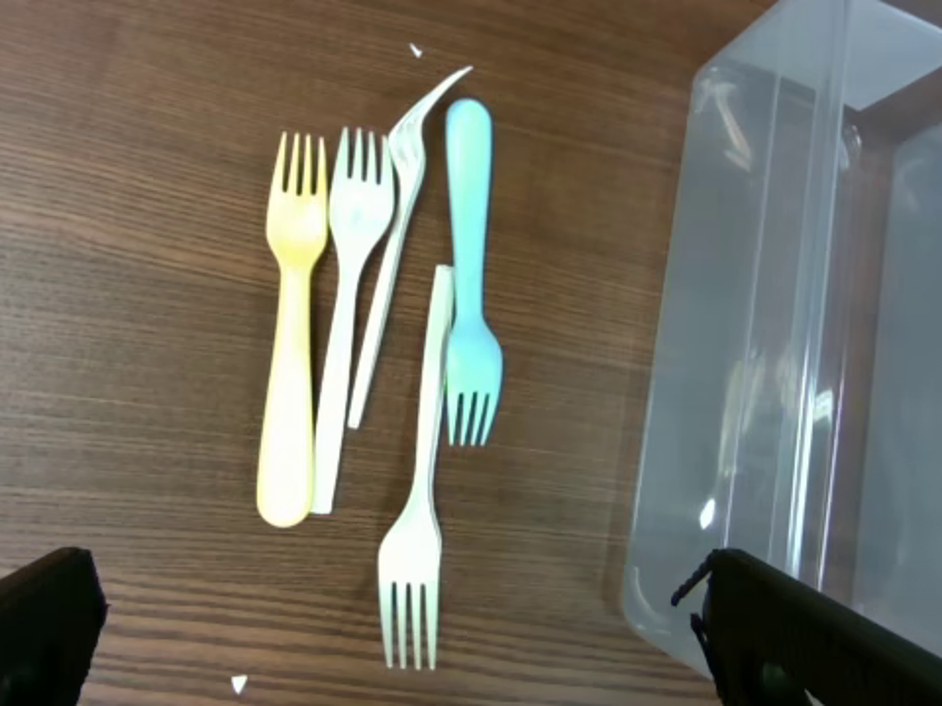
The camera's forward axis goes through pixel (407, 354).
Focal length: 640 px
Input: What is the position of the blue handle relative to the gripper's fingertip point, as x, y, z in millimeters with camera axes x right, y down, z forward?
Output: 30, -144, 196
